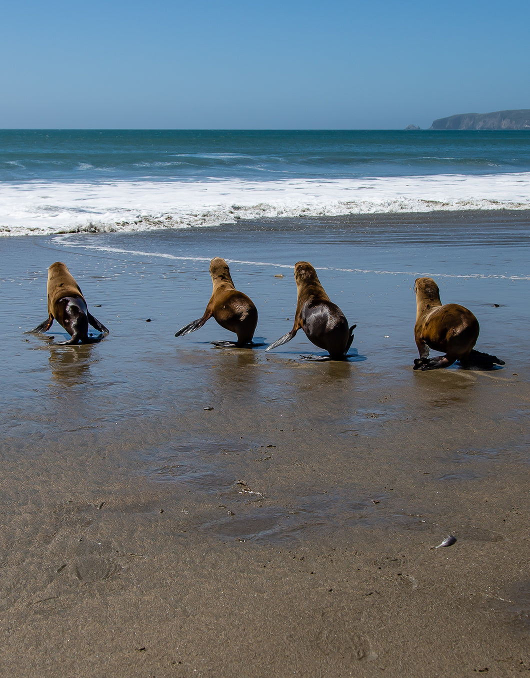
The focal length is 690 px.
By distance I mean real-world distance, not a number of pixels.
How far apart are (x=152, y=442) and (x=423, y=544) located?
1.84 m

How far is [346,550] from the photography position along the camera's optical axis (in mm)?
2861

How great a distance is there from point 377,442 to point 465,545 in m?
1.27

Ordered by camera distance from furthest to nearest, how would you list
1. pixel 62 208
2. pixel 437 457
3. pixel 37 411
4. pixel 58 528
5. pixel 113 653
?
pixel 62 208
pixel 37 411
pixel 437 457
pixel 58 528
pixel 113 653

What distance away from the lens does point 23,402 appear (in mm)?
4879

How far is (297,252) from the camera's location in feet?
43.1

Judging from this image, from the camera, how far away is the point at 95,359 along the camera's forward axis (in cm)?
625

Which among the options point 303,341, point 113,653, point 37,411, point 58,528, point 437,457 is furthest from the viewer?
point 303,341

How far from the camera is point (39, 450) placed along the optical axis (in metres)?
3.96

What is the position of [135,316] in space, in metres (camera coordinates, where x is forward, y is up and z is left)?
(8.03, 0.26, 1.51)

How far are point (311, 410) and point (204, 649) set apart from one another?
261cm

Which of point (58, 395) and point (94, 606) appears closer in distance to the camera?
point (94, 606)

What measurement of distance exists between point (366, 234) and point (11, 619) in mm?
14168

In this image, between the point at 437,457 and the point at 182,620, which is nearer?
the point at 182,620

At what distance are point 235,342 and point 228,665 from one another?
4872mm

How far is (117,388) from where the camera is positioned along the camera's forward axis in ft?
17.3

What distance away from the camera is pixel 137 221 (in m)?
18.4

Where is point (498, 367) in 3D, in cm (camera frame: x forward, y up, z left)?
(581, -24, -197)

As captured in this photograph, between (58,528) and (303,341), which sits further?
(303,341)

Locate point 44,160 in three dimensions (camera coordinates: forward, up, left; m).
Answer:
(44.34, 11.51, 14.21)

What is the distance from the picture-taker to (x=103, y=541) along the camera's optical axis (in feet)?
9.65

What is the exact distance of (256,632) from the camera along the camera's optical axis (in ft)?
7.74

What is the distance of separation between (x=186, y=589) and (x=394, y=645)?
0.79 meters
